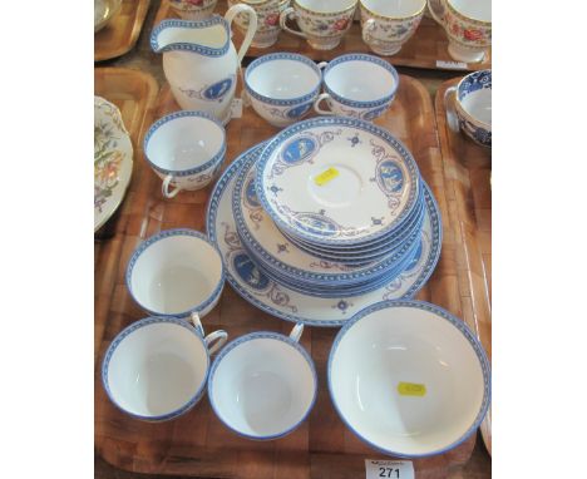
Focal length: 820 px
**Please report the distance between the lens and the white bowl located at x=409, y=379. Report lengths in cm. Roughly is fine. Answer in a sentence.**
From the look of it, the white bowl located at x=409, y=379 is 71 cm from the camera.

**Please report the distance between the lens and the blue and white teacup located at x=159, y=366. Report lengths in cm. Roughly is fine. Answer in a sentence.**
From the look of it, the blue and white teacup located at x=159, y=366 is 72 cm from the camera.

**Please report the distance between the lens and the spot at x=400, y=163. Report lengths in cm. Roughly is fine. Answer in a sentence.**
From the look of it, the spot at x=400, y=163 is 76 cm from the camera.

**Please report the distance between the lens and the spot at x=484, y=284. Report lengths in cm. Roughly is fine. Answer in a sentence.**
From the look of it, the spot at x=484, y=284 is 77 cm from the camera.

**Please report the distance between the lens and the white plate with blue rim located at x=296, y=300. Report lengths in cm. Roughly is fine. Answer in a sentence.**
From the look of it, the white plate with blue rim located at x=296, y=300 is 73 cm from the camera.

